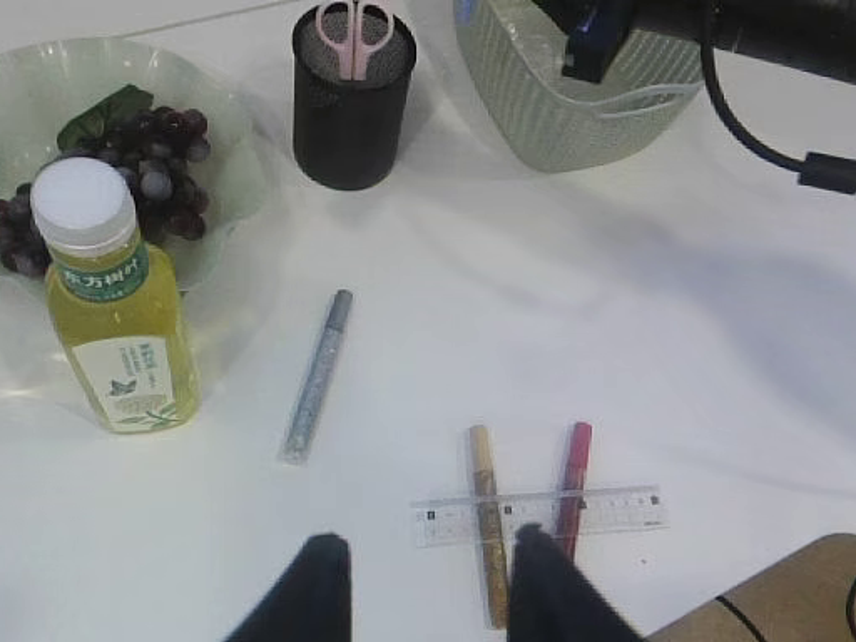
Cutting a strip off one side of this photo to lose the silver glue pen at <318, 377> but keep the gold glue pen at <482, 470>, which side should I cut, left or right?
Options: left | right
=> left
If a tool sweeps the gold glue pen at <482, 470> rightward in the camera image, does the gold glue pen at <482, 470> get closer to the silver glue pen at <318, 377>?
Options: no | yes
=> no
